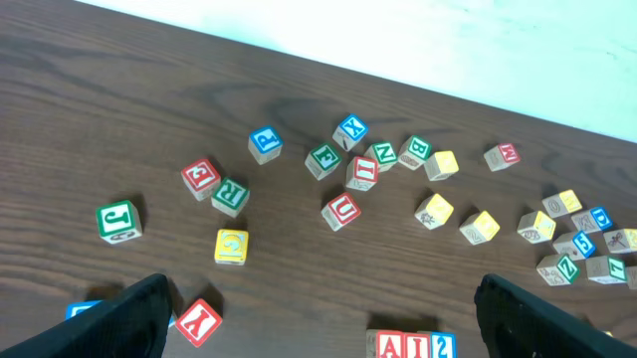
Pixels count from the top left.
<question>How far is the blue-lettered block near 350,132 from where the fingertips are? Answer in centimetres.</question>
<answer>roughly 33.0 centimetres</answer>
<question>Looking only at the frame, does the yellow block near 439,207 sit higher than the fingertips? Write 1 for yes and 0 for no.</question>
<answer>1.</answer>
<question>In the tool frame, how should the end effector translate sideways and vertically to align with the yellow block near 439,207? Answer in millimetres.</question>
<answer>It's 147 millimetres right and 135 millimetres down.</answer>
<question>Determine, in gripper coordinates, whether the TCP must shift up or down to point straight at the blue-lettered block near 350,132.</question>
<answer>It's down.</answer>
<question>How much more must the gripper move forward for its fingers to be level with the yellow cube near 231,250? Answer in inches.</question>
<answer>Close to 7.3 inches.</answer>
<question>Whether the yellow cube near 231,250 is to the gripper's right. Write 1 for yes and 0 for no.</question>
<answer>0</answer>
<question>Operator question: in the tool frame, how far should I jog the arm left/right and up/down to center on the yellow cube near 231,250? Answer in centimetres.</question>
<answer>The gripper should go 8.8 centimetres left and 13.1 centimetres down.</answer>
